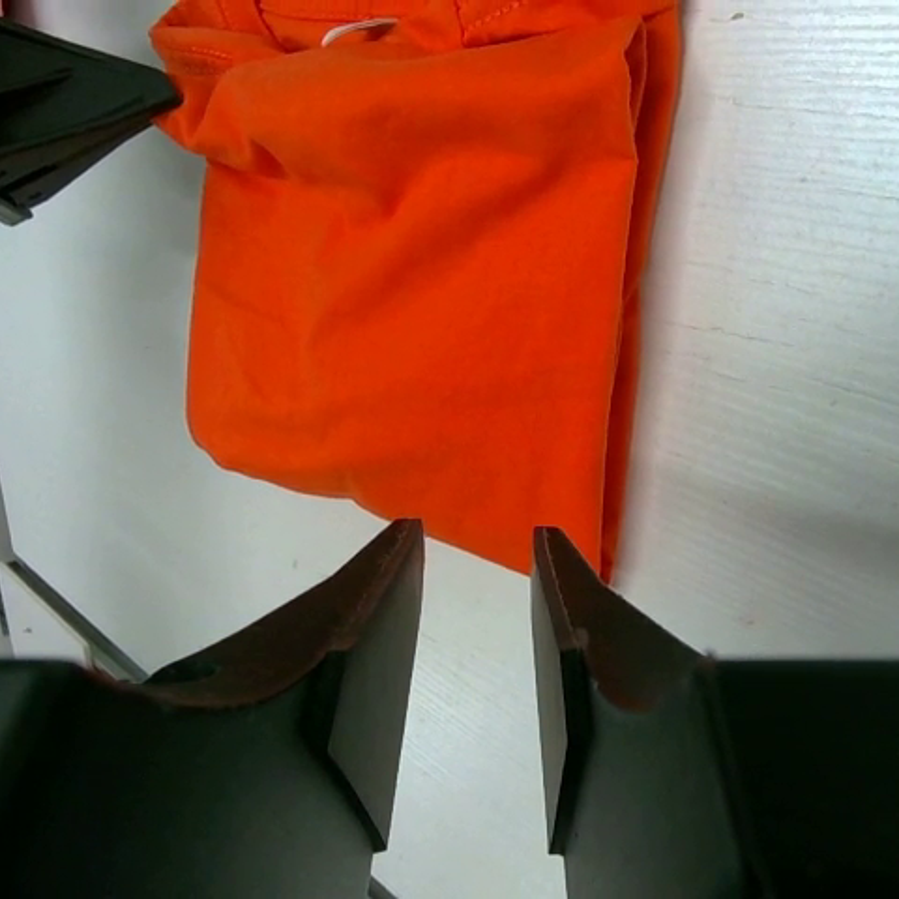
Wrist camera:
**Operator check: the cloth at (427, 195) left or right of TCP?**
left

**How far does the hand have to reach forward to get level with the cloth at (427, 195)?**
15.4 centimetres

